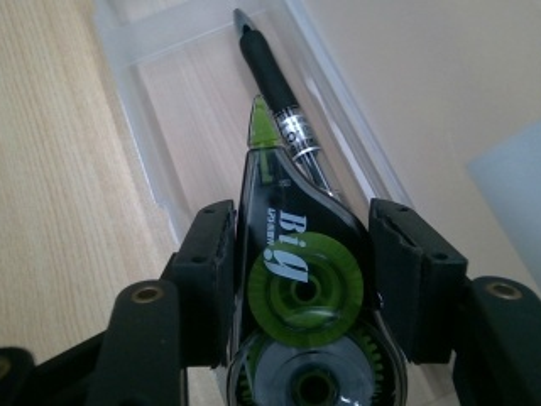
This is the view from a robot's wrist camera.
### Give the depth of point [7, 197] relative to the camera. Round it.
approximately 15 centimeters

### Give the depth of point [479, 344] relative to the camera. Round it.
approximately 6 centimeters

### Give the depth of point [325, 337] relative to the camera. Round it.
approximately 8 centimeters

### Give the depth of point [401, 313] relative to the camera. Round it.
approximately 8 centimeters

### Give the depth of point [9, 36] relative to the camera. Round it.
approximately 17 centimeters

